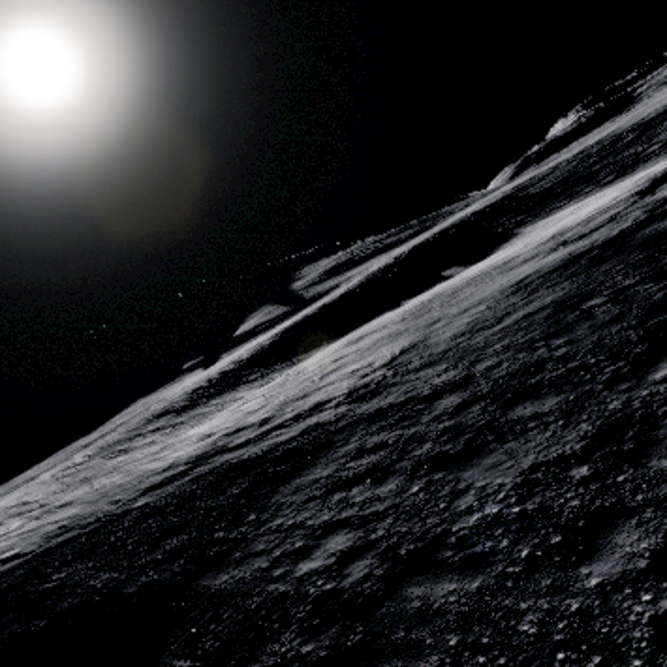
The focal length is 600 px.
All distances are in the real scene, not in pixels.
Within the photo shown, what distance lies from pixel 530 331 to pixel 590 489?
6571mm

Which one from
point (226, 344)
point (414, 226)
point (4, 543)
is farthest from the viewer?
point (414, 226)

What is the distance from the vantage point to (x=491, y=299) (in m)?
17.3

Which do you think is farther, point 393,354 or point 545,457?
point 393,354

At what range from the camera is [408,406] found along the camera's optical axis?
12.2 metres

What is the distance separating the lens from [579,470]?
7.16 metres

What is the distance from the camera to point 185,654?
779 cm

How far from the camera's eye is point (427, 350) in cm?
1552

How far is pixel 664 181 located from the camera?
67.5 feet

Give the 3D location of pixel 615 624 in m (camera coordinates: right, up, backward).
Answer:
(2.49, -2.56, -4.75)

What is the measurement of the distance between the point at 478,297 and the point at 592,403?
33.2 feet

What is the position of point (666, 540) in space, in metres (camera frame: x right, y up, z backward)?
(3.27, -2.02, -5.37)

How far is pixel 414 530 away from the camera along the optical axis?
7.69 m

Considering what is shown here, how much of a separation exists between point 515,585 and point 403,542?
6.68 ft

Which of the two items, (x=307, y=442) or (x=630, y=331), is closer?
(x=630, y=331)

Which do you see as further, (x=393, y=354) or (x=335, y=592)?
(x=393, y=354)

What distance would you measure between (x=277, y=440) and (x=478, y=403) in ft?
17.0

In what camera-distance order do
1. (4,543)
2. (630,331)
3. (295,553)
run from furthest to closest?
(4,543) > (630,331) > (295,553)

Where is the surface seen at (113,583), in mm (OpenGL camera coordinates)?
(-3885, -4495, -10572)

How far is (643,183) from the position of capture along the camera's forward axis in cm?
2271

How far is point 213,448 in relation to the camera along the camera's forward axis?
16.5 m

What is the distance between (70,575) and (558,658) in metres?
10.0

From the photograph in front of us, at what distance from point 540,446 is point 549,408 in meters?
1.15
